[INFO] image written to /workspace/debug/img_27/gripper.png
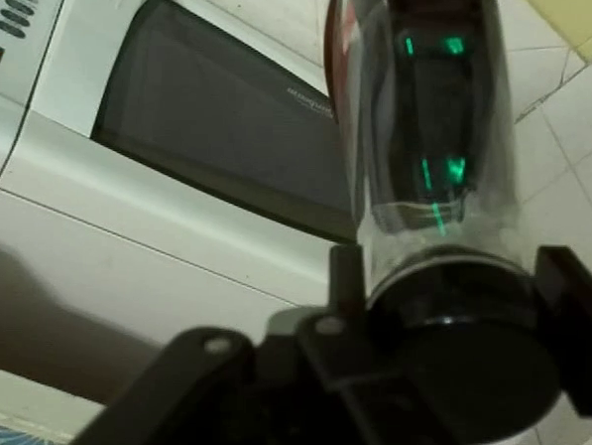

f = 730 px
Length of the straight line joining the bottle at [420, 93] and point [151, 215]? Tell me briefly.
About 22.4 cm.
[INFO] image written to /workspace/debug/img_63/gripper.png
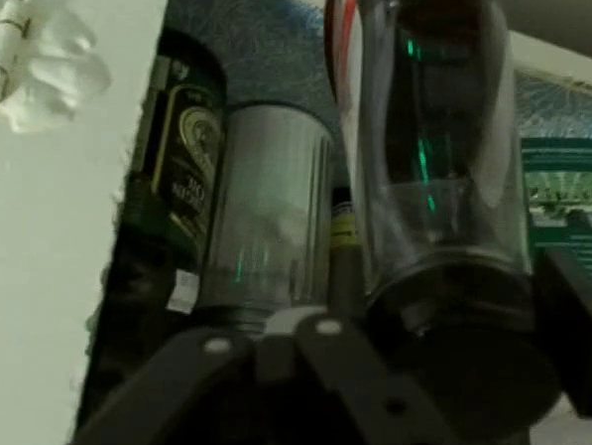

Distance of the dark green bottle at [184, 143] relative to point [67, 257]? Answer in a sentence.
It's about 11.9 cm.
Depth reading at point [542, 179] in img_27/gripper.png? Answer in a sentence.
Its depth is about 61.5 cm.
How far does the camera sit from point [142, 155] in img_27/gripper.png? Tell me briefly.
Roughly 38.5 cm from the viewpoint.
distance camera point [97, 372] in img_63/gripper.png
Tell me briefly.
Close to 26.8 cm.
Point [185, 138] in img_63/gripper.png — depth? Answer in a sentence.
It's roughly 31.8 cm from the lens.
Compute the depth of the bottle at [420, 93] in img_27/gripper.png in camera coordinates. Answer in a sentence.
The depth is 16.8 cm.
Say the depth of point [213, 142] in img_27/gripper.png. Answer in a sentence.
I'd estimate 45.3 cm.
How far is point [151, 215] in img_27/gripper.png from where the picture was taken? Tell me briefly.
Approximately 36.7 cm.
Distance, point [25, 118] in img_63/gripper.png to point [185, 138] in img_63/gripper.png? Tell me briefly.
About 10.2 cm, straight-line.
